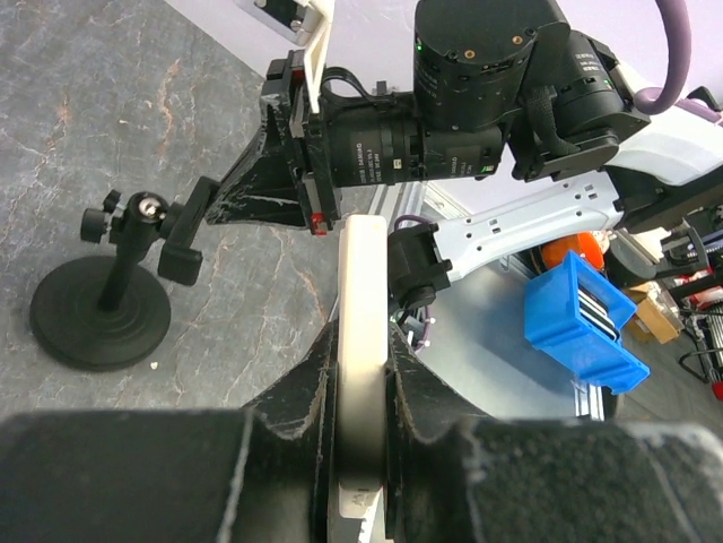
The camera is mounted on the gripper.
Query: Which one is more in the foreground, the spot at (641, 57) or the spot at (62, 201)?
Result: The spot at (62, 201) is closer to the camera.
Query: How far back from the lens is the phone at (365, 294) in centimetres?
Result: Roughly 11.1 centimeters from the viewpoint.
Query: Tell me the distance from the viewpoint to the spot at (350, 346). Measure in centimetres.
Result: Looks like 10.4 centimeters.
